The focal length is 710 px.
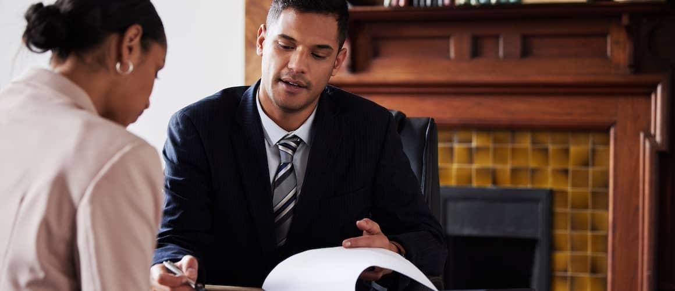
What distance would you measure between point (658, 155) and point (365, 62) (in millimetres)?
1183

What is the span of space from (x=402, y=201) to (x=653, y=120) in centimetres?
165

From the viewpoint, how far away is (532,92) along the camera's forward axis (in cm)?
273

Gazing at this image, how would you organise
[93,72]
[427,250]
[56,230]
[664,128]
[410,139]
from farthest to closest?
[664,128]
[410,139]
[427,250]
[93,72]
[56,230]

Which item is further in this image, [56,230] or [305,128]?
[305,128]

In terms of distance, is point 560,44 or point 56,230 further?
point 560,44

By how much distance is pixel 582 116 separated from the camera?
8.91 ft

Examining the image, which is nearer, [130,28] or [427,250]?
[130,28]

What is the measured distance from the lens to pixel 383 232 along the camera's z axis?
1428 mm

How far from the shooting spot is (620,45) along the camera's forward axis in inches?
104

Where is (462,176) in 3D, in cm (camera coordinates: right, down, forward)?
(50, 12, 284)

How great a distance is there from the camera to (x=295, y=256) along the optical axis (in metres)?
1.02

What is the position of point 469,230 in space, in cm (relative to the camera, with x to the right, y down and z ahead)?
(53, 34, 283)

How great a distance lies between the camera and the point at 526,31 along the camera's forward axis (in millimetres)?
2707

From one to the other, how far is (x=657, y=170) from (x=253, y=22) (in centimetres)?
171

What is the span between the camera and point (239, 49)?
302cm

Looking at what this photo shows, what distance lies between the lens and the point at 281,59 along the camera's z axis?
1.38 metres

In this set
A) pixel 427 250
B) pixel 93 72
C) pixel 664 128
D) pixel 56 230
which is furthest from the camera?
pixel 664 128

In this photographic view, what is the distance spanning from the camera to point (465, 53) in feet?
9.04

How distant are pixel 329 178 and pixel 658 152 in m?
1.77

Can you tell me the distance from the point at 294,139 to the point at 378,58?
4.93ft

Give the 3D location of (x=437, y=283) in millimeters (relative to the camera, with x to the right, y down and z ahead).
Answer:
(201, 278, 1420)

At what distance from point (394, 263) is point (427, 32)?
1.92m
